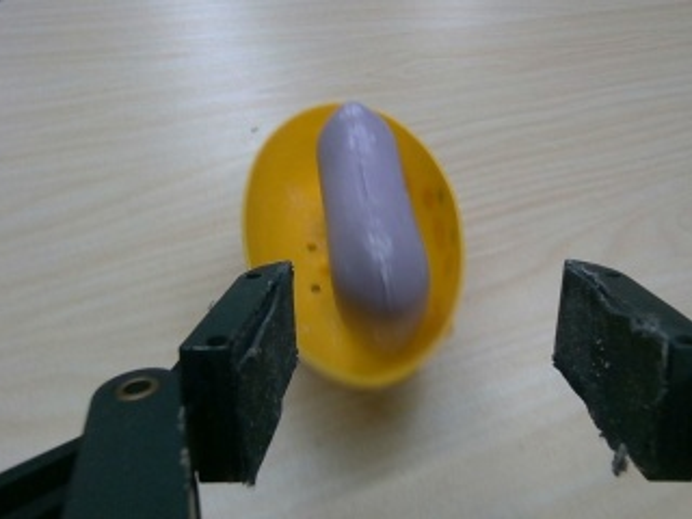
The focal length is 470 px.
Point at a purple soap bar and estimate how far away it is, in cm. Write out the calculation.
Location: (377, 258)
Edges: (327, 219), (411, 206)
Apparent size = sqrt((411 - 327)^2 + (219 - 206)^2) = 85 px
Actual size: about 2.9 cm
Depth = focal length * actual size / apparent size = 470 * 2.9 / 85 = 16.0 cm
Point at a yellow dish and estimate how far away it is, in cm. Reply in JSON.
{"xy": [282, 204], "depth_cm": 19.8}
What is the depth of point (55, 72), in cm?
30.0
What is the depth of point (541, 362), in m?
0.20
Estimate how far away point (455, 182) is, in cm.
26.3
